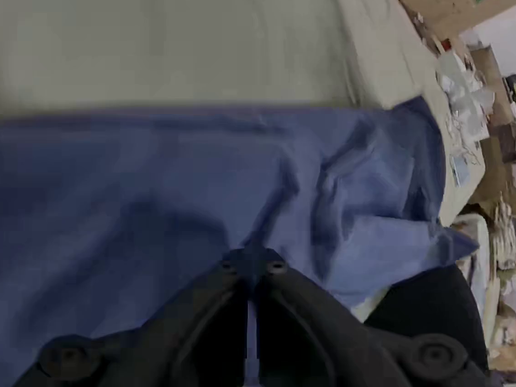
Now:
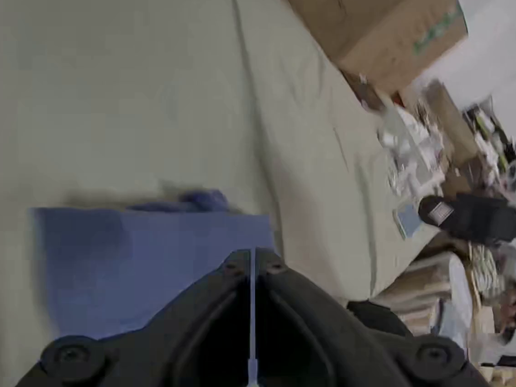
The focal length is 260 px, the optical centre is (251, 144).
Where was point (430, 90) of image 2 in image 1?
[474, 49]
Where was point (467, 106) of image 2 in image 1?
[507, 74]
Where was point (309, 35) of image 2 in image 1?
out of view
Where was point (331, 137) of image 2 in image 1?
[402, 64]
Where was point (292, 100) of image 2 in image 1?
[368, 17]
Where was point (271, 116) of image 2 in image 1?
[352, 25]
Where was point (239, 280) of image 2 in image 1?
on the gripper
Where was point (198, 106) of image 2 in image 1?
out of view
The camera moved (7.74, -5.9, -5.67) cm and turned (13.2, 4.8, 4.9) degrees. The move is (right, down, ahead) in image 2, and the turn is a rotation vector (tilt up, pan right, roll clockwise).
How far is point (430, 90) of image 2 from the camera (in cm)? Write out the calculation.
Match in image 1: (474, 49)
Lens distortion: too large to triangulate
Depth by eye ≈ 155.5 cm
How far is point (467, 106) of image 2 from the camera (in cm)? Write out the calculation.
Match in image 1: (507, 74)
Lens distortion: too large to triangulate
Depth by eye ≈ 190.3 cm
